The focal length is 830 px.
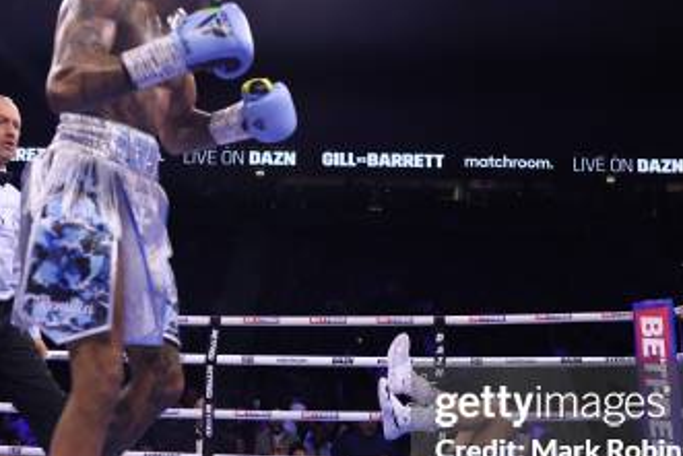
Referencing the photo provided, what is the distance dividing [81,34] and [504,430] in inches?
86.9

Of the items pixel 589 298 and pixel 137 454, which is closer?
pixel 137 454

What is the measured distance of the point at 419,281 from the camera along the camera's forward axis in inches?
475

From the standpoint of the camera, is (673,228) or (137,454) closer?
(137,454)

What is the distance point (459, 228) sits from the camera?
39.3 ft

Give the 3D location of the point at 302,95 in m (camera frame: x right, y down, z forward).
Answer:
(-0.54, -1.77, 11.23)

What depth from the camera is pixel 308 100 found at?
11.3 metres

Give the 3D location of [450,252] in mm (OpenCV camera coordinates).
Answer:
(1602, 375, 12271)

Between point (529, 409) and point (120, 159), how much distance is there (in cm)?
608

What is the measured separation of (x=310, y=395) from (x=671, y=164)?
6.02m

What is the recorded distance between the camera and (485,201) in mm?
11874

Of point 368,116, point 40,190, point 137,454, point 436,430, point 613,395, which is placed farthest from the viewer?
point 368,116

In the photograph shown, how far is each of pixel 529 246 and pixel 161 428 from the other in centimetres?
731

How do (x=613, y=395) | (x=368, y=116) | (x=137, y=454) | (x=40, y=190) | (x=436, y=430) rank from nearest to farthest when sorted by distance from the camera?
(x=40, y=190)
(x=436, y=430)
(x=137, y=454)
(x=613, y=395)
(x=368, y=116)

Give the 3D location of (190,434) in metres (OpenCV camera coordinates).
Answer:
(-1.26, 1.72, 6.74)

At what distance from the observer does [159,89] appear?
1886 mm

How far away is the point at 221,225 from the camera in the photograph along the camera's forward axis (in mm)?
11874

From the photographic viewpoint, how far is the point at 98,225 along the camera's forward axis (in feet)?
5.25

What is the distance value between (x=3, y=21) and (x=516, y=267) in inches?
299

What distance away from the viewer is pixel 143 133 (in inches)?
70.3

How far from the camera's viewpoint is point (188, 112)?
204 cm

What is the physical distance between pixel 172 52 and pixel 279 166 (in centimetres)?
974

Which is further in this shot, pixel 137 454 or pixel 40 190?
pixel 137 454
